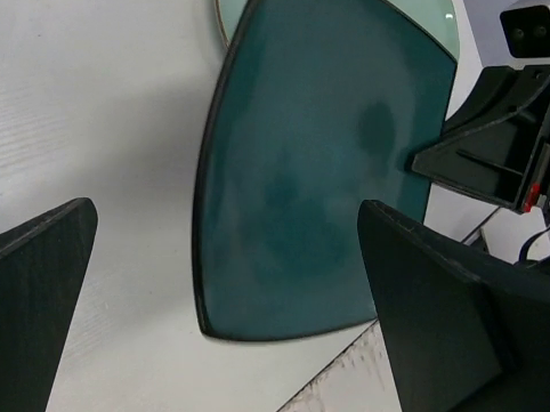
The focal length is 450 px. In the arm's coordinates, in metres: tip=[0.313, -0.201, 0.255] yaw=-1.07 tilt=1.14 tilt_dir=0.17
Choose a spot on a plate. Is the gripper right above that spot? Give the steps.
Plate: pixel (322, 184)
Spot straight below the gripper: (189, 209)
Gap right in the image ≈ 0.072 m
Gap up in the image ≈ 0.014 m
Image right, in the arm's axes = (cos(yaw), sin(yaw)) = (cos(-1.07), sin(-1.07)) = (0.480, -0.877)
Image up, in the arm's axes = (-sin(yaw), cos(yaw)) = (0.877, 0.480)
Move = gap right × image right + gap up × image up = 0.072 × (0.480, -0.877) + 0.014 × (0.877, 0.480) = (0.047, -0.056) m
New position = tip + move = (0.313, -0.201) + (0.047, -0.056) = (0.360, -0.257) m
Length of the move = √(0.047² + (-0.056)²) = 0.073 m
Lined up (within 0.02 m)? 0.073 ≥ 0.02, so no
